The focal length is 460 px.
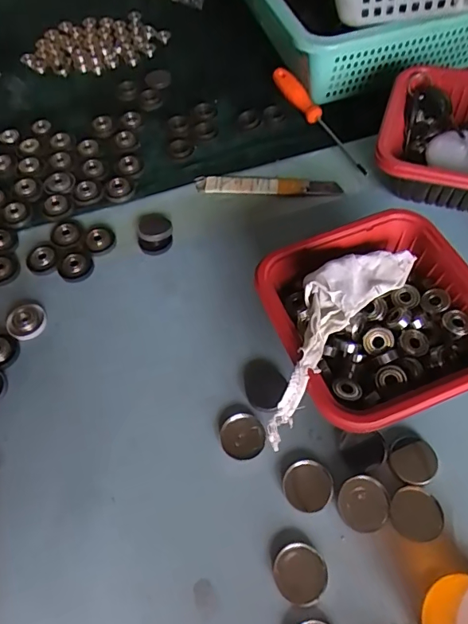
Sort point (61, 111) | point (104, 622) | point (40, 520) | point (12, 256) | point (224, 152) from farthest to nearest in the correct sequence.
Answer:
point (61, 111) > point (224, 152) > point (12, 256) > point (40, 520) > point (104, 622)

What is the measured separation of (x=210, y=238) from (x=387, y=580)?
31.4 cm

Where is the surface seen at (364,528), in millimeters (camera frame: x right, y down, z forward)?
(88, 145, 307)

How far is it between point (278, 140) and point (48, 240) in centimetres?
26.6

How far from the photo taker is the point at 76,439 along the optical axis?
1.174 ft

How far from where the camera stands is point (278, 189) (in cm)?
47.5

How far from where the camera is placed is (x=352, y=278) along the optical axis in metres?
0.339

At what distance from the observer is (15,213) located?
0.468 meters

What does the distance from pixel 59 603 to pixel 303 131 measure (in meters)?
0.484

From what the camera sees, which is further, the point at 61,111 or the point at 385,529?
the point at 61,111

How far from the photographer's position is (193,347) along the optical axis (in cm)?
39.3

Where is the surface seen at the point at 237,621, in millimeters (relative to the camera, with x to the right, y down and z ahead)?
(2, 193, 288)

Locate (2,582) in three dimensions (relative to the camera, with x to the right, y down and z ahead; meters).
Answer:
(-0.155, 0.181, 0.307)

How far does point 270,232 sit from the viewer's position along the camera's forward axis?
45.1cm

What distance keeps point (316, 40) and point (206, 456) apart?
402mm

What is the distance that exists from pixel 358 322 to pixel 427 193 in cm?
17.3

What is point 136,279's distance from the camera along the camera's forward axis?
425 mm

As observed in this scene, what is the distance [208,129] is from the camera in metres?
0.518

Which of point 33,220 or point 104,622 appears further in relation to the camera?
point 33,220

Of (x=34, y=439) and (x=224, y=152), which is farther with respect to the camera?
(x=224, y=152)

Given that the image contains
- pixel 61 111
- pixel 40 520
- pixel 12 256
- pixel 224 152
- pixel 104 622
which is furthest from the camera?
pixel 61 111

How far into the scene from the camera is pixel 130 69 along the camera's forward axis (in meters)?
0.590

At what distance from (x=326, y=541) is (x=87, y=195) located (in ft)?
1.265
